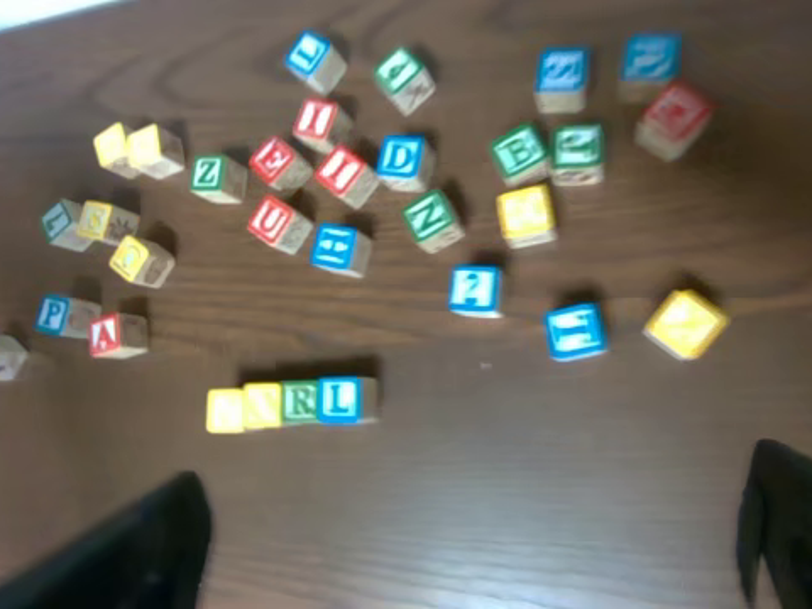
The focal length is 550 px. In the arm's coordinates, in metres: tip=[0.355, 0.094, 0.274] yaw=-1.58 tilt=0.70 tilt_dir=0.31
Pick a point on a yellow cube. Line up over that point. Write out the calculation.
Yellow cube: at (689, 322)
Spot straight below the gripper: (569, 449)
Gap right in the picture ≈ 0.074 m
Gap up in the picture ≈ 0.074 m
Picture right, in the arm's axes = (cos(yaw), sin(yaw)) = (cos(-1.58), sin(-1.58)) = (-0.009, -1.000)
Picture up, in the arm's axes = (-sin(yaw), cos(yaw)) = (1.000, -0.009)
Move = gap right · picture right + gap up · picture up = 0.074 · (-0.009, -1.000) + 0.074 · (1.000, -0.009) = (0.073, -0.075) m
Target = tip + move = (0.355, 0.094) + (0.073, -0.075) = (0.428, 0.019) m
Length of the move = √(0.073² + (-0.075)²) = 0.105 m
Lined up already (within 0.02 m)? 0.105 ≥ 0.02, so no
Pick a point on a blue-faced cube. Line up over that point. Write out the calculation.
Blue-faced cube: at (576, 337)
Spot straight below the gripper: (569, 449)
Gap right in the picture ≈ 0.008 m
Gap up in the picture ≈ 0.067 m
Picture right, in the arm's axes = (cos(yaw), sin(yaw)) = (cos(-1.58), sin(-1.58)) = (-0.009, -1.000)
Picture up, in the arm's axes = (-sin(yaw), cos(yaw)) = (1.000, -0.009)
Move = gap right · picture right + gap up · picture up = 0.008 · (-0.009, -1.000) + 0.067 · (1.000, -0.009) = (0.067, -0.009) m
Target = tip + move = (0.355, 0.094) + (0.067, -0.009) = (0.422, 0.085) m
Length of the move = √(0.067² + (-0.009)²) = 0.068 m
Lined up already (within 0.02 m)? 0.068 ≥ 0.02, so no
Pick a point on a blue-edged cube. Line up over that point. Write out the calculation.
Blue-edged cube: at (474, 279)
Spot straight below the gripper: (569, 449)
Gap right in the picture ≈ -0.054 m
Gap up in the picture ≈ 0.107 m
Picture right, in the arm's axes = (cos(yaw), sin(yaw)) = (cos(-1.58), sin(-1.58)) = (-0.009, -1.000)
Picture up, in the arm's axes = (-sin(yaw), cos(yaw)) = (1.000, -0.009)
Move = gap right · picture right + gap up · picture up = -0.054 · (-0.009, -1.000) + 0.107 · (1.000, -0.009) = (0.107, 0.053) m
Target = tip + move = (0.355, 0.094) + (0.107, 0.053) = (0.462, 0.147) m
Length of the move = √(0.107² + 0.053²) = 0.119 m
Lined up already (within 0.02 m)? 0.119 ≥ 0.02, so no
